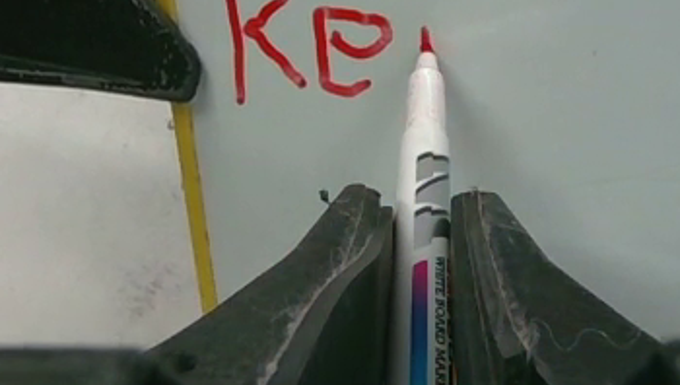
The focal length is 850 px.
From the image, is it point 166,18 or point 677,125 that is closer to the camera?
point 677,125

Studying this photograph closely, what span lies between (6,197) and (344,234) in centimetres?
33.9

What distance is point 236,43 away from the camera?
8.53 inches

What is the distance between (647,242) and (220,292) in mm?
133

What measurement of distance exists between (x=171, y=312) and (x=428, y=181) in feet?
0.766

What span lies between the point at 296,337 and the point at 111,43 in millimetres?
153

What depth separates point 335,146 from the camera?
0.220m

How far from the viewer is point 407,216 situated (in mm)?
142

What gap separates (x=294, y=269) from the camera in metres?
0.101

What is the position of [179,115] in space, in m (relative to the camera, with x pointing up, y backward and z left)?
(0.022, -0.239, 0.044)

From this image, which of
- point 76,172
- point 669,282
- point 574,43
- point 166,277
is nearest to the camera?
point 574,43

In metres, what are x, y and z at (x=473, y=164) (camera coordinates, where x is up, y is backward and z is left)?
(0.007, -0.206, -0.033)

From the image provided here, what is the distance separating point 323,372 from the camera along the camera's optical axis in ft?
0.230

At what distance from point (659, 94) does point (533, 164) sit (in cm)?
3.5

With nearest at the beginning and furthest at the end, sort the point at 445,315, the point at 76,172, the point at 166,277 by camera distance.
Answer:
the point at 445,315, the point at 166,277, the point at 76,172

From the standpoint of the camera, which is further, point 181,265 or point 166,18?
point 181,265

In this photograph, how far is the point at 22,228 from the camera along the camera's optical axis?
404mm

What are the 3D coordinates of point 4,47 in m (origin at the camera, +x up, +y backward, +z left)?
(0.035, -0.208, 0.079)

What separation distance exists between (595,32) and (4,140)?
0.338 m

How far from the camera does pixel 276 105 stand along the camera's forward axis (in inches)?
8.74

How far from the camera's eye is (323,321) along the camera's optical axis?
85 millimetres

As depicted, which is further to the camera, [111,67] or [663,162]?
[111,67]

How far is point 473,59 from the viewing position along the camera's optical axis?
189 mm
